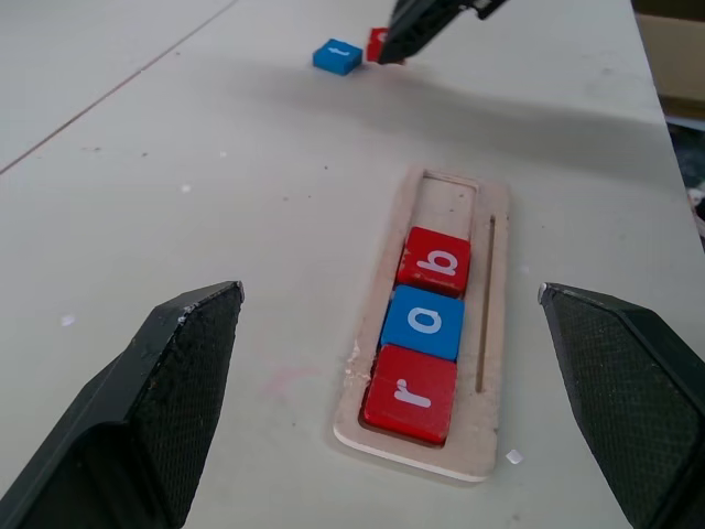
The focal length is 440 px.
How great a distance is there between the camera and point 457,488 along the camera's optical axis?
0.473ft

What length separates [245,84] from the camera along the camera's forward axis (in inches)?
11.89

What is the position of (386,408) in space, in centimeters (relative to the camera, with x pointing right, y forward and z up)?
(1.2, 15.2, -5.0)

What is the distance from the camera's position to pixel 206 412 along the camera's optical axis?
0.08 m

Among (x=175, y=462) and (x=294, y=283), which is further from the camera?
(x=294, y=283)

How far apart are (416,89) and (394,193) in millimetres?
121

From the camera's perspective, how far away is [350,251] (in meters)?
0.21

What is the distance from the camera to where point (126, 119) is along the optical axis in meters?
0.26

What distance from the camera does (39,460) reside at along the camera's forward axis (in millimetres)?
52

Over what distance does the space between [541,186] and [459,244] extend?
0.09m

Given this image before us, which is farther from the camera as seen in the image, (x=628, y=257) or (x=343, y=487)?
(x=628, y=257)

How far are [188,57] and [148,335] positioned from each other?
317 mm

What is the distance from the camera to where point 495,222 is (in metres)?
0.23

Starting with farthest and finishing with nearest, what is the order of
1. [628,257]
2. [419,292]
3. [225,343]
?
[628,257], [419,292], [225,343]

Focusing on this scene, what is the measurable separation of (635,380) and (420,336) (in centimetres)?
10.5

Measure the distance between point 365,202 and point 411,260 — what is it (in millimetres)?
53

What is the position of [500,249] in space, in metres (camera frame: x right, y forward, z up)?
(0.074, 0.212, 0.009)

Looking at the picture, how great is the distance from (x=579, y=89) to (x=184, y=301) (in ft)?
1.21

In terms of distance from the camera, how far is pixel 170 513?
66 millimetres

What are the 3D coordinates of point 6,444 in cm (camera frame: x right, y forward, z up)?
(-11.3, 13.8, -5.8)

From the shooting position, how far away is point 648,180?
268mm

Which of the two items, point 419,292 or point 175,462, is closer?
point 175,462

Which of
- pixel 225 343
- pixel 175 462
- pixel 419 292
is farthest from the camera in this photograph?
pixel 419 292
